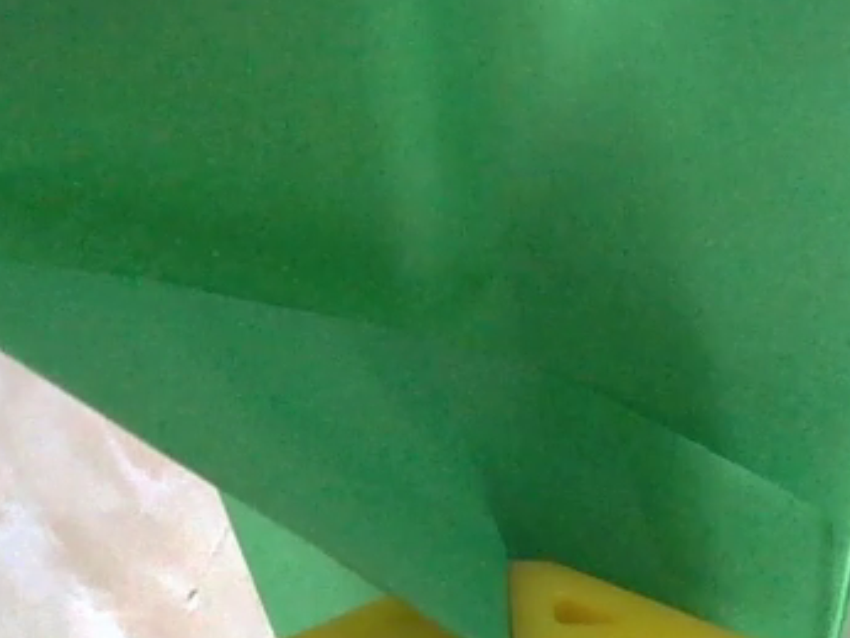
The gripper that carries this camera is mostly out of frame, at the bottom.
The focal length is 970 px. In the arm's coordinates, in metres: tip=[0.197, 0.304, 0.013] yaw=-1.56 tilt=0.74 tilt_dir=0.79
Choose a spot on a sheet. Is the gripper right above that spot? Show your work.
Sheet: at (425, 16)
Where the gripper would land: (532, 598)
Gap right in the image ≈ -0.003 m
Gap up in the image ≈ 0.056 m
Image right, in the arm's axes = (cos(yaw), sin(yaw)) = (cos(-1.56), sin(-1.56)) = (0.011, -1.000)
Image up, in the arm's axes = (-sin(yaw), cos(yaw)) = (1.000, 0.011)
Move = gap right * image right + gap up * image up = -0.003 * (0.011, -1.000) + 0.056 * (1.000, 0.011) = (0.056, 0.004) m
New position = tip + move = (0.197, 0.304) + (0.056, 0.004) = (0.253, 0.308) m
Distance to move = sqrt(0.056^2 + 0.004^2) = 0.056 m
Lined up (within 0.02 m)? 0.056 >= 0.02, so no
